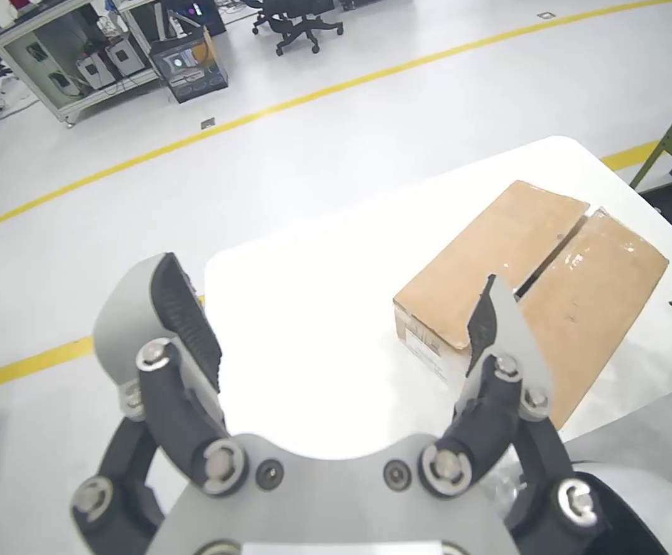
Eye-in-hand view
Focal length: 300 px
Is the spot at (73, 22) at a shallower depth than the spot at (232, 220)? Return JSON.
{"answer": false}

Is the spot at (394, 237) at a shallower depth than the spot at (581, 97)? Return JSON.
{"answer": true}

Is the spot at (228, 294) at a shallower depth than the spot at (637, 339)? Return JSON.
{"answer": false}

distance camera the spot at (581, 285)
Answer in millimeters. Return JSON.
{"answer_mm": 374}

